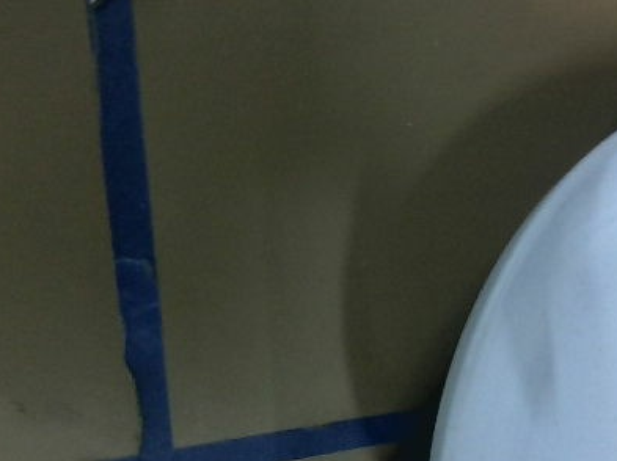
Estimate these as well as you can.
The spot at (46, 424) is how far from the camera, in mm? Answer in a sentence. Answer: The distance from the camera to the spot at (46, 424) is 182 mm.
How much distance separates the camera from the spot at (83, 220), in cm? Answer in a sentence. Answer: The spot at (83, 220) lies at roughly 17.6 cm from the camera.
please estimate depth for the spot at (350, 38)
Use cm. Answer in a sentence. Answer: The camera sees the spot at (350, 38) at a depth of 18.4 cm.
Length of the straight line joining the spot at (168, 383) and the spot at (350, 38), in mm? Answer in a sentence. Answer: The straight-line distance between the spot at (168, 383) and the spot at (350, 38) is 99 mm.
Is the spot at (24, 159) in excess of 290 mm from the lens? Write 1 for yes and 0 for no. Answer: 0
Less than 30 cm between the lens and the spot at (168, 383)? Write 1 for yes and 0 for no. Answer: 1
